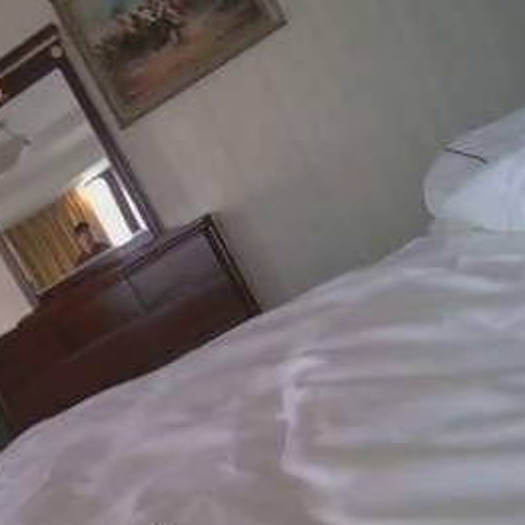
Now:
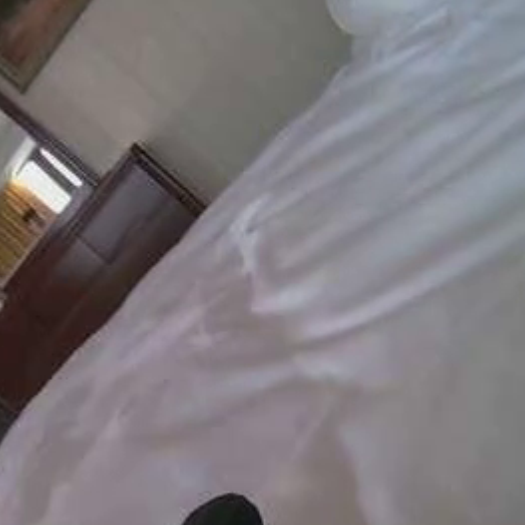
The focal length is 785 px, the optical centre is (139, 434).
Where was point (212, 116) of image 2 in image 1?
[285, 213]
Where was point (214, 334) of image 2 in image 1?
[241, 470]
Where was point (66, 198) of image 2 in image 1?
[127, 235]
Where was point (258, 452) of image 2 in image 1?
out of view
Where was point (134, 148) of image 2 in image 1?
[206, 218]
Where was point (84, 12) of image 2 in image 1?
[204, 79]
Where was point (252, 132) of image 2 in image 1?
[316, 240]
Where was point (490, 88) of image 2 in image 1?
out of view
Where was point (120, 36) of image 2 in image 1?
[228, 112]
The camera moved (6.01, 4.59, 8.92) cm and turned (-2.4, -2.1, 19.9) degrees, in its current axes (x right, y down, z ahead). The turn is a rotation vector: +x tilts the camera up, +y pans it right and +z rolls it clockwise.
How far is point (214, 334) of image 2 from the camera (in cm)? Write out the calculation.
Match in image 1: (241, 470)
Lens distortion: small
Without the rotation = (241, 470) rotated by (2.4, 2.1, -19.9) degrees = (270, 396)
Shift in y = 396 - 334 = 62 px
Pixels from centre = 396 - 434 = -38 px
Depth = (focal length * move down - pixels from centre * move ahead) / shift = (785 * 4.59 - (-38) * 8.92) / 62 = (3603.15 - (-338.96)) / 62 = 3942.11 / 62 = 63.6 cm
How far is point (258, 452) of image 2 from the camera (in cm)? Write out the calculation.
Match in image 1: out of view, so can't triangulate
Estimated depth ~ 42.1 cm
